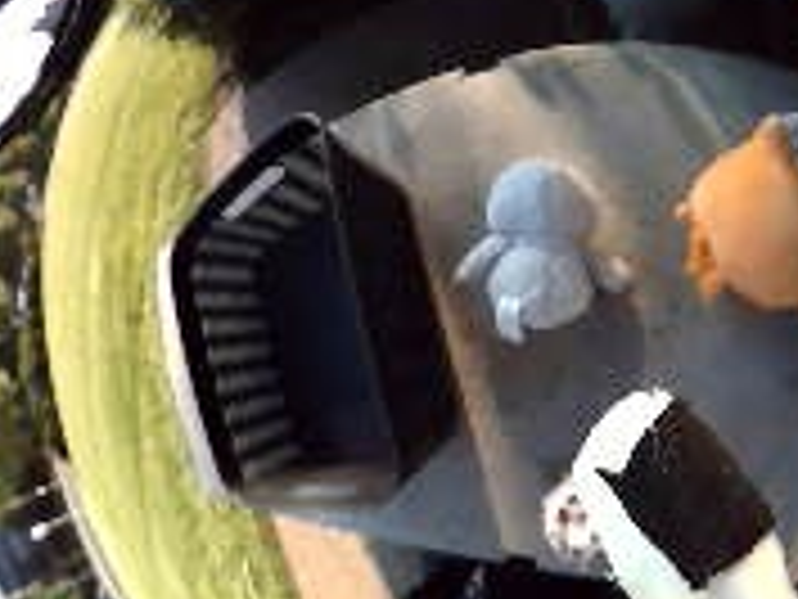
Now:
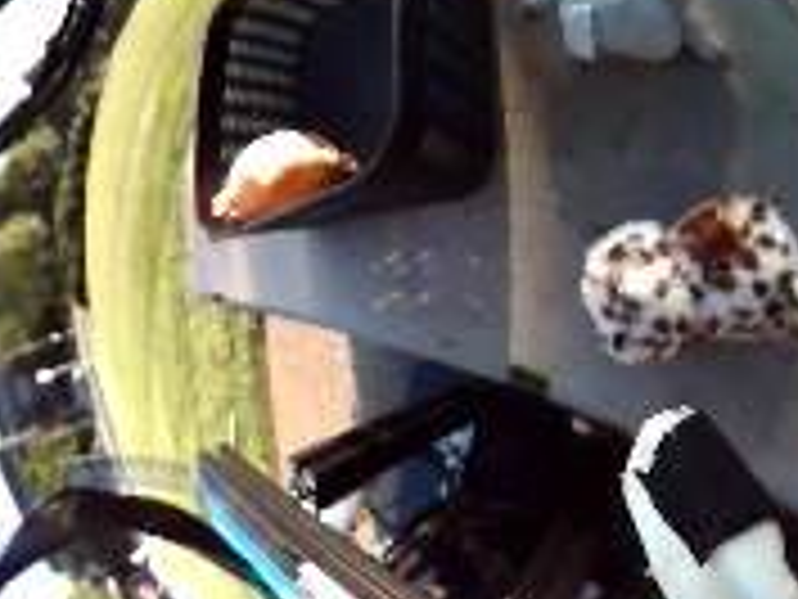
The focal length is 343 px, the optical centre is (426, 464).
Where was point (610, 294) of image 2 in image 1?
[564, 543]
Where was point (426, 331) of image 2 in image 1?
[434, 534]
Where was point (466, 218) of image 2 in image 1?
[447, 459]
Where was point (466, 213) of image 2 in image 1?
[446, 456]
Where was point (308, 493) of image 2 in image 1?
out of view
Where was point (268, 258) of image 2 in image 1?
hidden
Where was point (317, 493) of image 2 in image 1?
out of view
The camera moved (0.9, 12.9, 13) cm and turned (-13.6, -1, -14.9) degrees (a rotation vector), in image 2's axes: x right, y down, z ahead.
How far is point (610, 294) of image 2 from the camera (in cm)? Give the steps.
Same point in image 1: (564, 543)
Lens distortion: too large to triangulate
Depth ~ 16.9 cm
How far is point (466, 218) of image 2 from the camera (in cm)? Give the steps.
Same point in image 1: (447, 459)
Lens distortion: too large to triangulate
Depth ~ 26.6 cm
